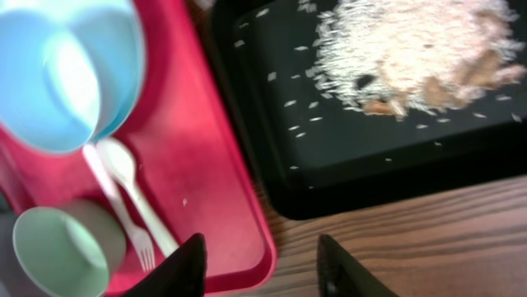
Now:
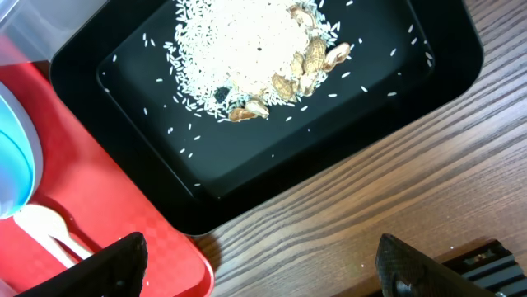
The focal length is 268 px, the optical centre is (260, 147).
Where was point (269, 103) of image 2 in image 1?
[408, 105]
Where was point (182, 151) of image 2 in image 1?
[293, 128]
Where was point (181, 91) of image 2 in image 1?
[319, 66]
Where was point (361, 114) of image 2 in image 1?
[502, 143]
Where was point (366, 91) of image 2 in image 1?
[519, 121]
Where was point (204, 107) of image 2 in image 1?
[337, 90]
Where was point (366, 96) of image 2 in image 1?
[515, 127]
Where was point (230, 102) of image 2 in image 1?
[369, 92]
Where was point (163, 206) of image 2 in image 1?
[264, 179]
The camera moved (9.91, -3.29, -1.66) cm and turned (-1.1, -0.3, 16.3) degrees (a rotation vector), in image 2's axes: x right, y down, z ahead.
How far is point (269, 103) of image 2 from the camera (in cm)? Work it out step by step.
In image 1: (408, 105)
Lens distortion: small
Without the rotation = (408, 105) rotated by (1.1, 0.3, -16.3) degrees = (392, 59)
Disparity in x = 392 - 269 = 123 px
Pixels from centre = 392 - 260 = 132 px
Depth = (focal length * move right - pixels from centre * move ahead) / disparity = (268 * 9.91 - 132 * (-1.66)) / 123 = (2655.88 - (-219.12)) / 123 = 2875 / 123 = 23.4 cm
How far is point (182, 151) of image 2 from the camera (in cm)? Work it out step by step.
In image 1: (293, 128)
Lens distortion: small
Without the rotation = (293, 128) rotated by (1.1, 0.3, -16.3) degrees = (287, 114)
Disparity in x = 287 - 182 = 105 px
Pixels from centre = 287 - 260 = 27 px
Depth = (focal length * move right - pixels from centre * move ahead) / disparity = (268 * 9.91 - 27 * (-1.66)) / 105 = (2655.88 - (-44.82)) / 105 = 2700.7 / 105 = 25.7 cm
